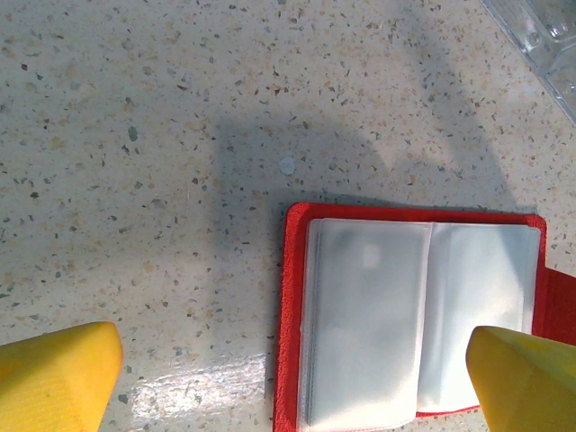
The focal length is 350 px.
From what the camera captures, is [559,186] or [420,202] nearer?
[420,202]

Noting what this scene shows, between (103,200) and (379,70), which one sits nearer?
(103,200)

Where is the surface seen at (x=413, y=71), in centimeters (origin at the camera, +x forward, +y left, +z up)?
(17.1, -6.2, 7.1)

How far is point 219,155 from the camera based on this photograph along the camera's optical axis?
0.146 meters

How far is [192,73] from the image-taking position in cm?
14.1

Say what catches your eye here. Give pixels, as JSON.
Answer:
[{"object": "clear tray", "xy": [540, 36]}]

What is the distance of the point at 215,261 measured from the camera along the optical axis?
0.147m

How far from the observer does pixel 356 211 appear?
158 mm

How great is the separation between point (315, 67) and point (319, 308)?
0.106m

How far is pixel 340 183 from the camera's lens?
16.2 cm

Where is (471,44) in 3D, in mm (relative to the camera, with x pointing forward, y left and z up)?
(180, -95, 89)

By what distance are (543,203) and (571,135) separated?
0.045 meters

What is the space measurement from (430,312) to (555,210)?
0.107 metres

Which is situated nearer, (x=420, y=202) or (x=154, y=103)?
(x=154, y=103)

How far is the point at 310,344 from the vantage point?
0.494 feet

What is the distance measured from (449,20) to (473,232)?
108 mm

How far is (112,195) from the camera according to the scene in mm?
134

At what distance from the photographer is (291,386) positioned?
0.150m
